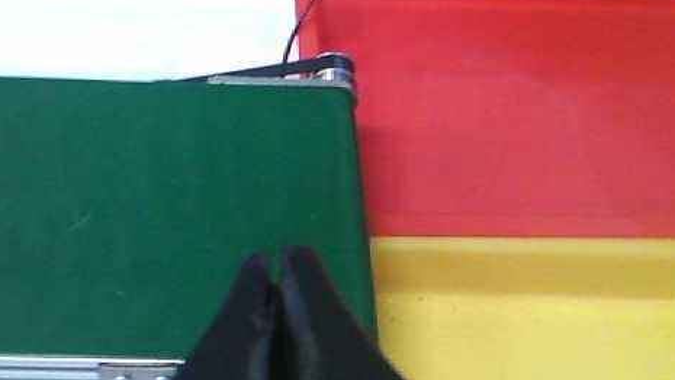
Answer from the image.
I'm aiming for the red tray located at (547, 84): left or right from here? Reply in plain English.

The answer is right.

I'm aiming for the yellow tray located at (584, 354): left or right from here? Reply in plain English.

The answer is right.

Along the tool's pointing axis, how far past the tip is the red tray located at (547, 84), in m? A rough figure will do. Reply in plain English.

About 0.36 m, forward only.

Along the approach vector, what's the offset from the TCP to the yellow tray located at (584, 354), in m? A rough figure will do. Reply in plain English.

0.20 m from the fingertips.

